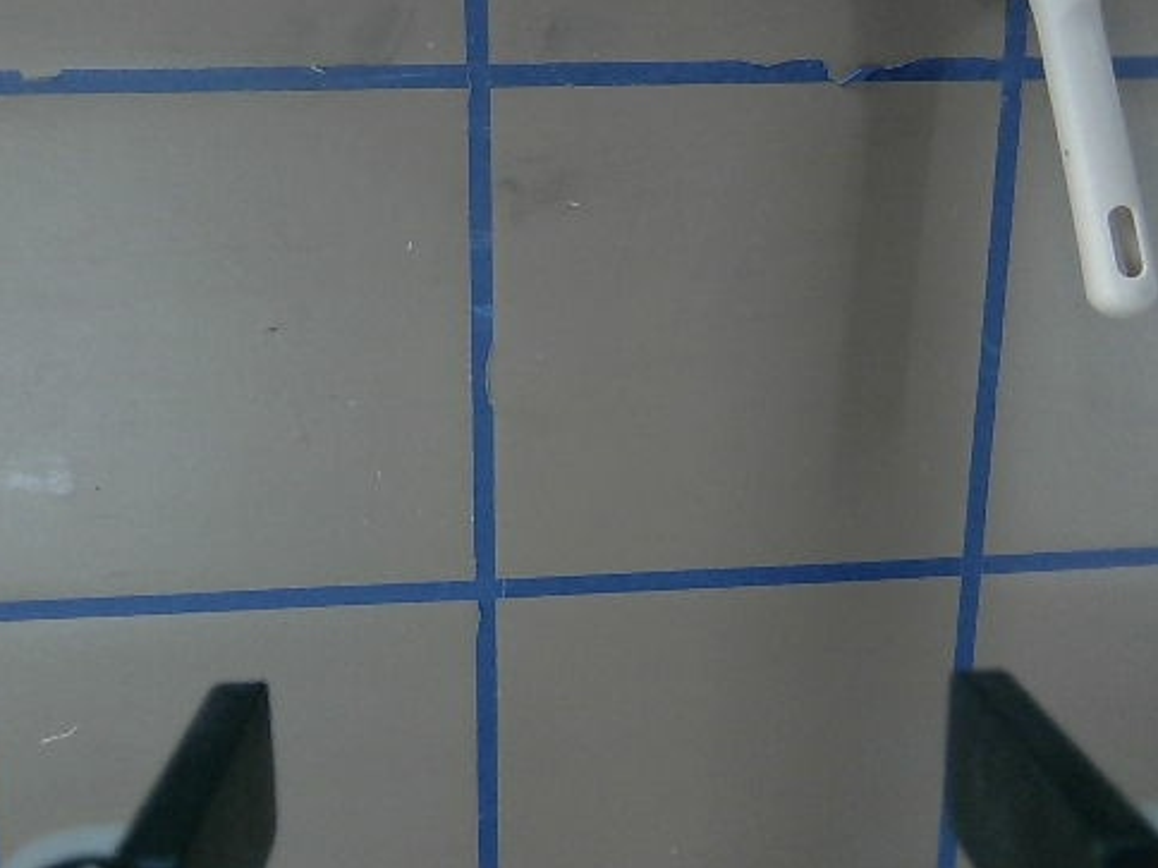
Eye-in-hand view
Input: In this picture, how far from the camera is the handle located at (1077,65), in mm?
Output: 429 mm
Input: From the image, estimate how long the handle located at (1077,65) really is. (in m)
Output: 0.121 m
